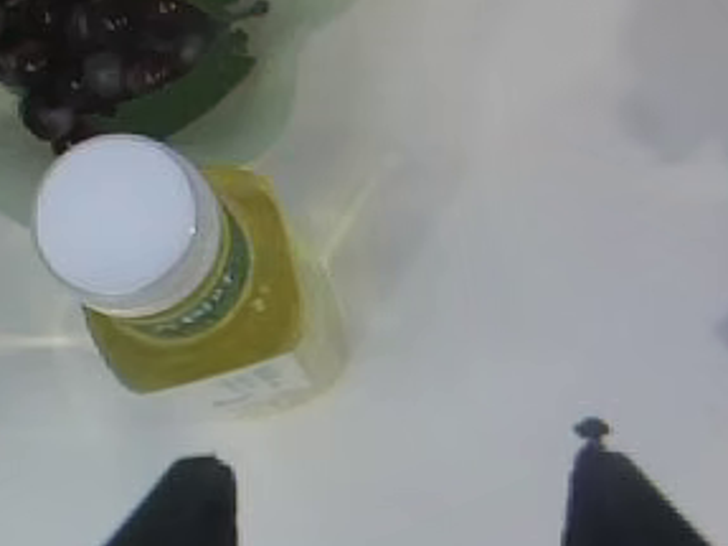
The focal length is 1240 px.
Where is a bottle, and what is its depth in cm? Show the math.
Location: (204, 306)
Opposite edges: (93, 331), (282, 218)
Size in the image = √((282 - 93)² + (331 - 218)²) = 220 px
Physical size ≈ 6.0 cm
Distance from the camera = focal length × physical size / size in the image = 1240 × 6.0 / 220 = 33.8 cm
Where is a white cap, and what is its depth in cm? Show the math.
Location: (125, 219)
Opposite edges: (53, 164), (202, 283)
Size in the image = √((202 - 53)² + (283 - 164)²) = 191 px
Physical size ≈ 4.3 cm
Distance from the camera = focal length × physical size / size in the image = 1240 × 4.3 / 191 = 27.9 cm
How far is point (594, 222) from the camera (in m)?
0.481
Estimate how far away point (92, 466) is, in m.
0.472
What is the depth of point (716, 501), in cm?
45.3
